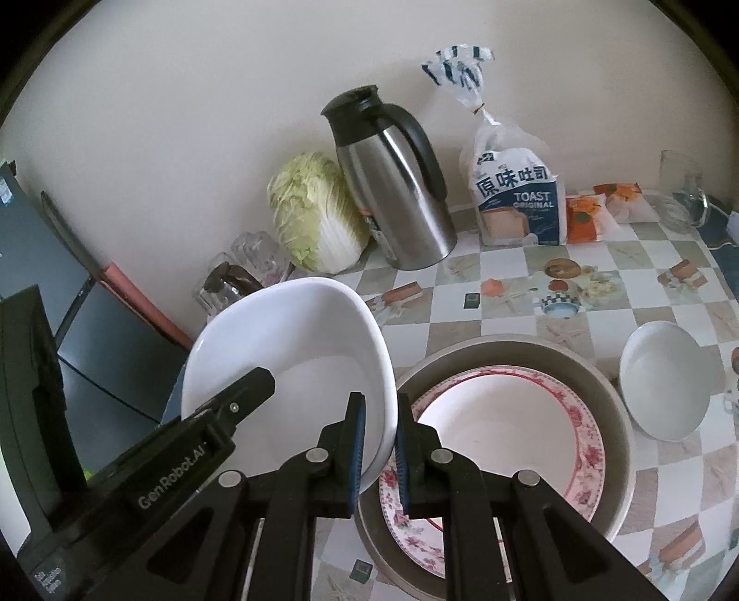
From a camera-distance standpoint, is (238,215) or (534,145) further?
(238,215)

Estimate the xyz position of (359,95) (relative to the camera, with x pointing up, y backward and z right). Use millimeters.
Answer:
(270, -252, -18)

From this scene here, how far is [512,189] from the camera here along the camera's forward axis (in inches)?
11.47

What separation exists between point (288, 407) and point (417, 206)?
1.007 ft

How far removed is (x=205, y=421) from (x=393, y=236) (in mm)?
360

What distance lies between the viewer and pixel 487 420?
218mm

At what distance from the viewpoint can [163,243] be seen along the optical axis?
77.4 cm

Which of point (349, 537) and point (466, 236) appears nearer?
point (349, 537)

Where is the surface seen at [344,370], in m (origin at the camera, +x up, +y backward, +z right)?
(-0.027, -0.167, -0.018)

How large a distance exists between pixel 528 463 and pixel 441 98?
0.49 meters

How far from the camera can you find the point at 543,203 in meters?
0.28

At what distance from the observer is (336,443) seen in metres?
0.09

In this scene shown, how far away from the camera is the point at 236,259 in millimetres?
619

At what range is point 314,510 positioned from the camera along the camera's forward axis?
0.06 meters

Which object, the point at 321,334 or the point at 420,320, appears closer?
the point at 321,334

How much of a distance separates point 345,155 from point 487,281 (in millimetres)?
252

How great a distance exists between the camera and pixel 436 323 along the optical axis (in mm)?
355
